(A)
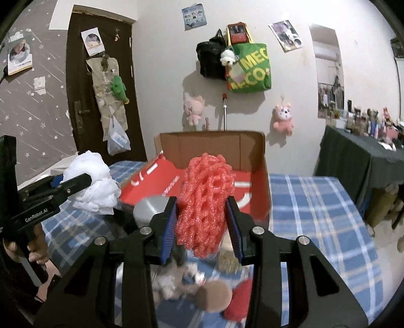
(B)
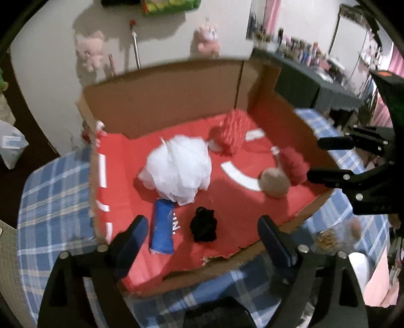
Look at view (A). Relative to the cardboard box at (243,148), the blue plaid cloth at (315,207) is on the right in the image.
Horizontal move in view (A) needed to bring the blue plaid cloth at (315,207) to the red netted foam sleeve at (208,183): left.
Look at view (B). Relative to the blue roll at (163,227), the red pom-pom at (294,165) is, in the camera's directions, 216 millimeters to the right, 85 millimeters up and 55 millimeters forward.
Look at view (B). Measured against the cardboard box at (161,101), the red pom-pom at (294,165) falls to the right in the image.
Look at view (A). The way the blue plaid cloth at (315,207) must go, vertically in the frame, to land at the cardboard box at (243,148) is up.
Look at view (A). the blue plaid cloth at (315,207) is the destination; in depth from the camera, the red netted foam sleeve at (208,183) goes farther
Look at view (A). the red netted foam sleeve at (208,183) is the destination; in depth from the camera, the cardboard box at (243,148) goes closer
